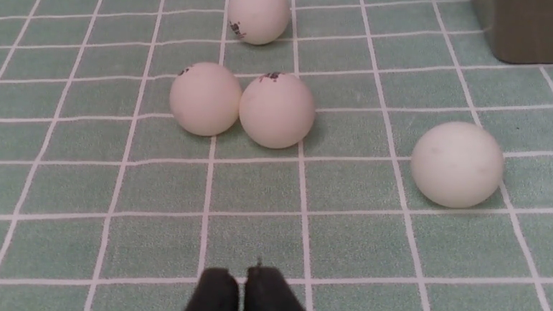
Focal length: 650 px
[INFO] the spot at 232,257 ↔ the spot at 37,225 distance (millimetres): 95
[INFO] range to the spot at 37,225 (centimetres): 30
